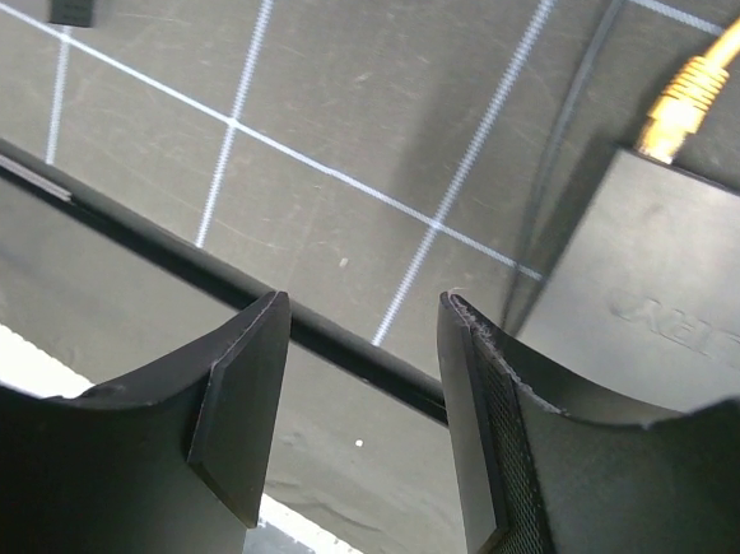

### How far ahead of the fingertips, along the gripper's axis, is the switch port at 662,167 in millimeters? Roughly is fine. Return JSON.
{"result_mm": 44}

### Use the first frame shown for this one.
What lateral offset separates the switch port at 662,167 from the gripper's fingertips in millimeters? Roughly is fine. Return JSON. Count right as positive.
{"right_mm": 100}

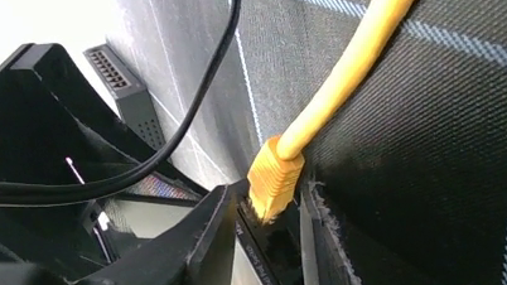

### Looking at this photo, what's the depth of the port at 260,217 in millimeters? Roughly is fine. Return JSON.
{"result_mm": 153}

